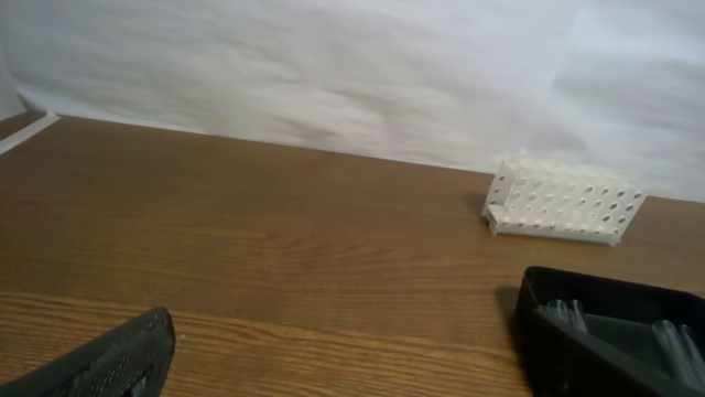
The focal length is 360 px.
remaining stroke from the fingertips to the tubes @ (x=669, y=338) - 18.3 centimeters
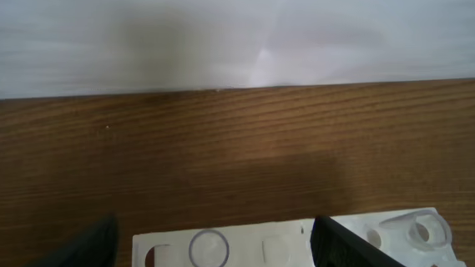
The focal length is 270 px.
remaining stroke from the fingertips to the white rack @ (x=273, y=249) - 3.3 centimeters
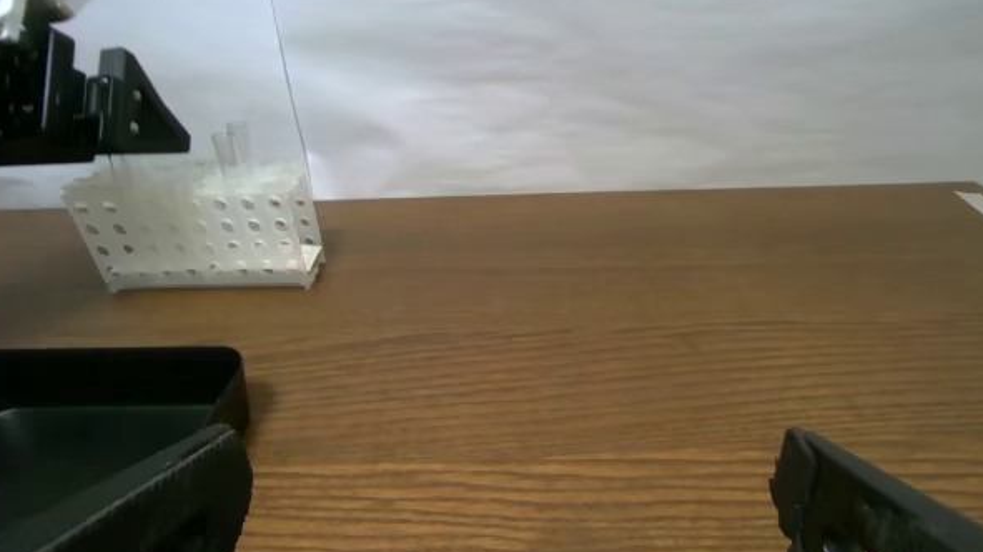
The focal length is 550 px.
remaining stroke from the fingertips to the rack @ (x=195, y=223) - 30.8 centimeters
